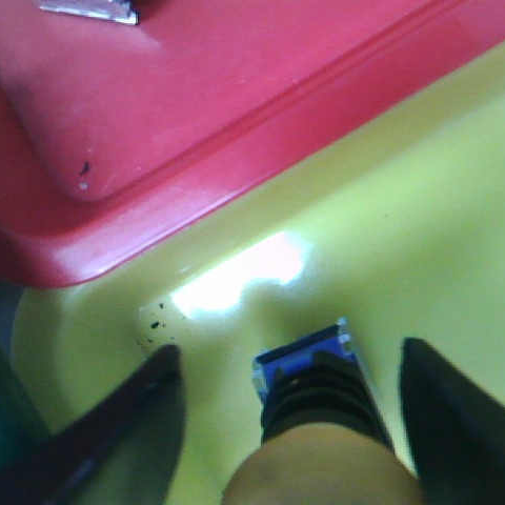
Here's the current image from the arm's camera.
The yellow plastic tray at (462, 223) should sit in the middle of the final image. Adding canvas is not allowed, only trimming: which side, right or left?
left
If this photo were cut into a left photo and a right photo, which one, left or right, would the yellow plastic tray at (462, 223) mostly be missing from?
left
